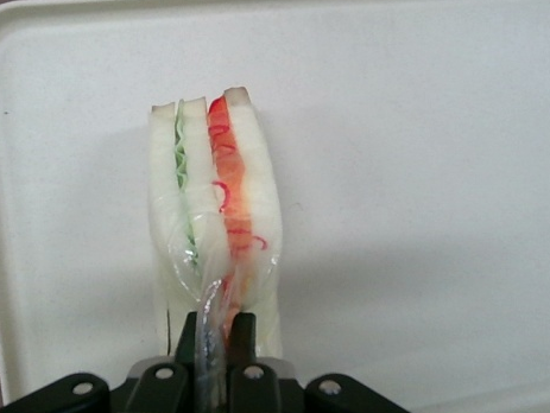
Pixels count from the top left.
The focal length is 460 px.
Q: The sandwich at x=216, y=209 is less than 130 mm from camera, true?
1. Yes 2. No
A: 2.
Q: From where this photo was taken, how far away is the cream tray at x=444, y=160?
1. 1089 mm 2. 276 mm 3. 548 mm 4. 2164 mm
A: 2.
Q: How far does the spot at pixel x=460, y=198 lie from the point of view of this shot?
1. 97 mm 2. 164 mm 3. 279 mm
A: 3.
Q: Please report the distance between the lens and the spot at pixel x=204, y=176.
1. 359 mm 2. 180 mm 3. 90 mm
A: 2.
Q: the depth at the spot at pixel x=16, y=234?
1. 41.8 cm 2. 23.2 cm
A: 2.
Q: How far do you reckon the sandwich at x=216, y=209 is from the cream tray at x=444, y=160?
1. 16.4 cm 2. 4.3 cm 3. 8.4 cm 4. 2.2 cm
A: 1.
